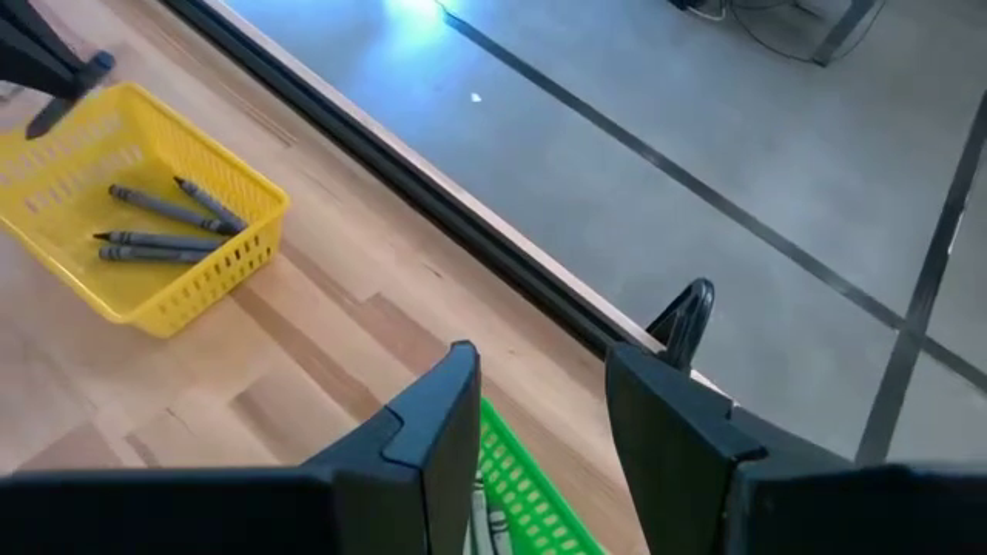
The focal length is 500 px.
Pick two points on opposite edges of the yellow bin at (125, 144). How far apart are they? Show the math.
Physical span ~ 14.8 cm
Edge pixels: (37, 139), (235, 285)
Span in the image = sqrt((235 - 37)**2 + (285 - 139)**2) = 246 px
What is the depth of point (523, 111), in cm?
180.5
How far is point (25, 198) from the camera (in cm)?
30.6
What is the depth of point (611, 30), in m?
2.208
